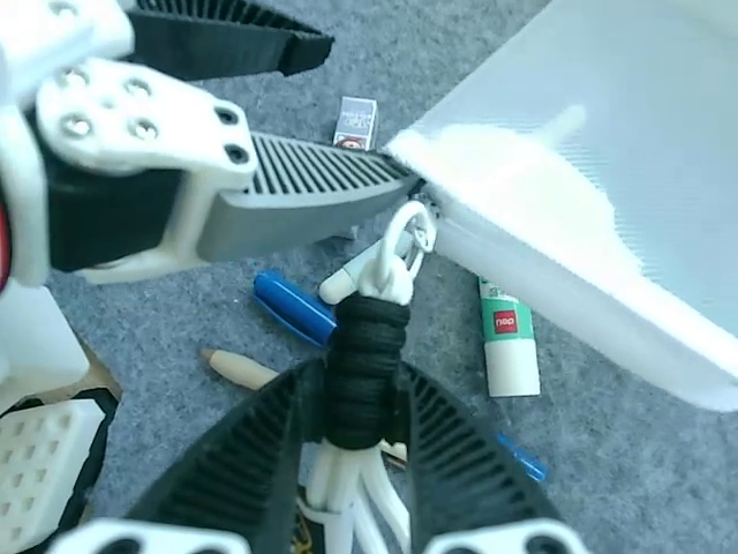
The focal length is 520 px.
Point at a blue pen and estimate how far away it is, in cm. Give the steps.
Location: (294, 307)
Endpoints: (282, 323), (303, 291)
Span in the image = sqrt((303 - 282)^2 + (323 - 291)^2) = 38 px
Actual span: about 1.6 cm
Distance = focal length * actual span / span in the image = 520 * 1.6 / 38 = 21.9 cm
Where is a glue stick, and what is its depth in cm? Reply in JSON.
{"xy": [507, 339], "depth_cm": 20.0}
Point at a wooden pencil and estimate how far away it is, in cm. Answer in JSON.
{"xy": [245, 369], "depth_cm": 20.9}
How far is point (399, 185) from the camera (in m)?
0.140
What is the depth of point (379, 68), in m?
0.248
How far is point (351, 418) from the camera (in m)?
0.116
